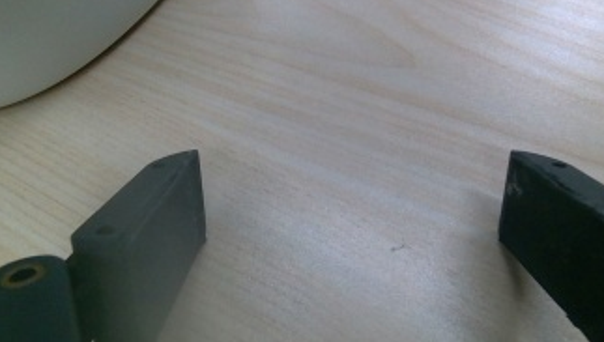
Question: What is the distance between the camera and the spot at pixel <539, 165>? Use a full sentence.
Answer: The distance from the camera to the spot at pixel <539, 165> is 3.2 inches.

Question: What is the distance between the camera and the spot at pixel <180, 85>? Use a full sentence.
Answer: The distance from the camera to the spot at pixel <180, 85> is 5.8 inches.

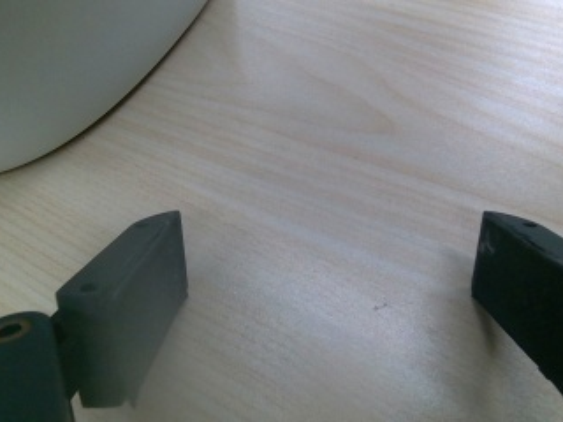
Question: What is the distance between the camera and the spot at pixel <60, 213>? Use a full sentence.
Answer: The distance from the camera to the spot at pixel <60, 213> is 5.5 inches.

Question: What is the distance between the camera and the spot at pixel <173, 164>? Use a full sentence.
Answer: The distance from the camera to the spot at pixel <173, 164> is 5.7 inches.

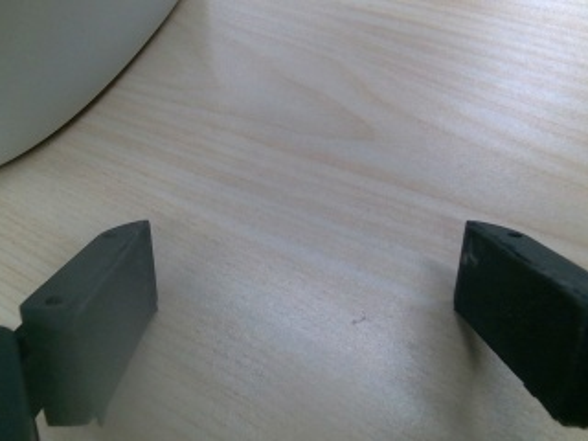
Question: What is the distance between the camera and the spot at pixel <390, 30>? Use a full sentence.
Answer: The distance from the camera to the spot at pixel <390, 30> is 6.7 inches.

Question: What is the distance between the camera and the spot at pixel <153, 236>? Use a full sentence.
Answer: The distance from the camera to the spot at pixel <153, 236> is 5.0 inches.

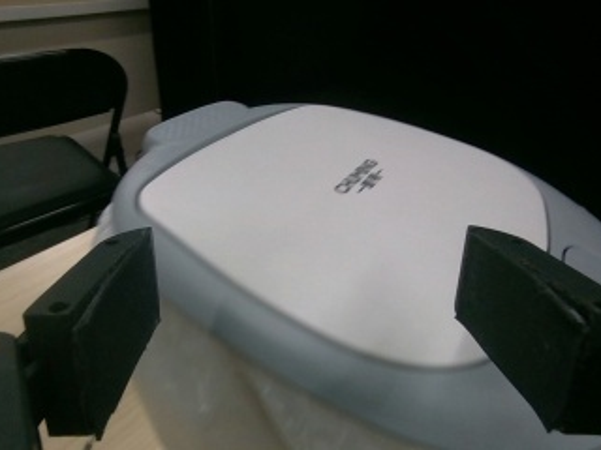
Question: What is the distance between the camera and the spot at pixel <4, 259>? Use a full sentence.
Answer: The distance from the camera to the spot at pixel <4, 259> is 49.3 inches.

Question: What is the distance between the camera and the spot at pixel <481, 179>? Use a full sentence.
Answer: The distance from the camera to the spot at pixel <481, 179> is 8.2 inches.

